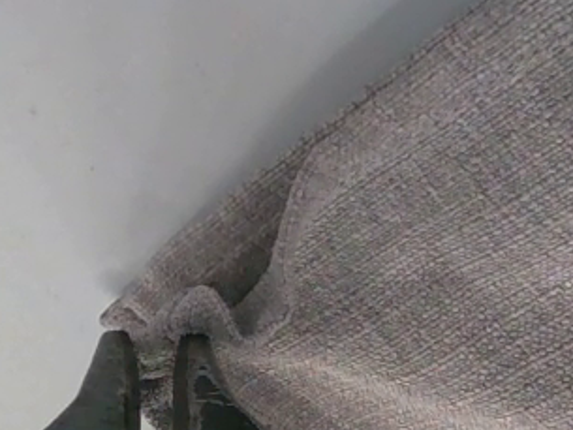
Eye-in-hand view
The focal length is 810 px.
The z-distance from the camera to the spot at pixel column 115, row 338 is 13.4 centimetres.
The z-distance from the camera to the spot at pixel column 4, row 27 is 13.1 centimetres.
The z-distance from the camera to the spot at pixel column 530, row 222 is 11.6 centimetres.
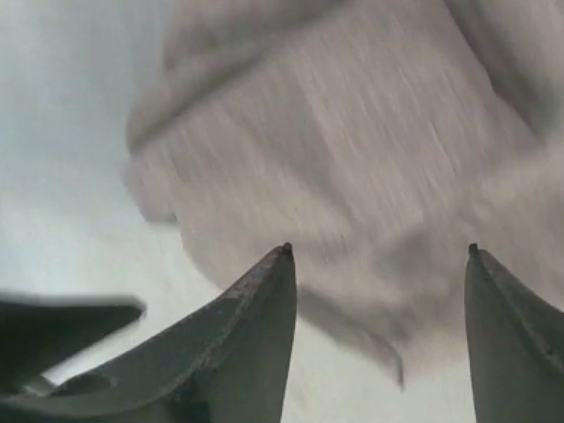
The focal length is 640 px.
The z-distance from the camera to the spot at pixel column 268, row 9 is 28.4 centimetres.
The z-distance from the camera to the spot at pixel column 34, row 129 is 47.0 centimetres.
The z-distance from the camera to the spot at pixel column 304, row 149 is 22.5 centimetres.
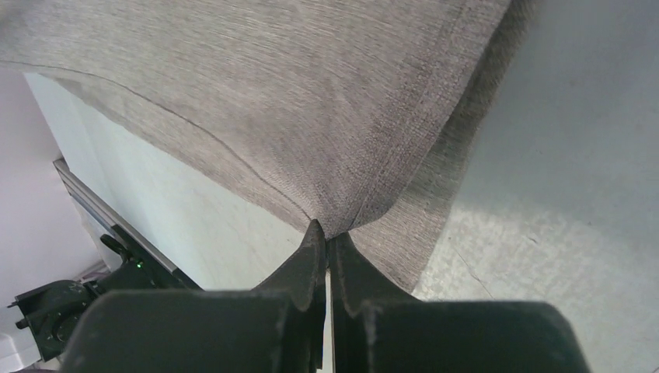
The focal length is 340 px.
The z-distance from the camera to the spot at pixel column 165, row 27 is 19.7 centimetres.
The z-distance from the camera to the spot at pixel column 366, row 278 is 8.4 centimetres.
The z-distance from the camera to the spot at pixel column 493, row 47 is 10.2 centimetres.
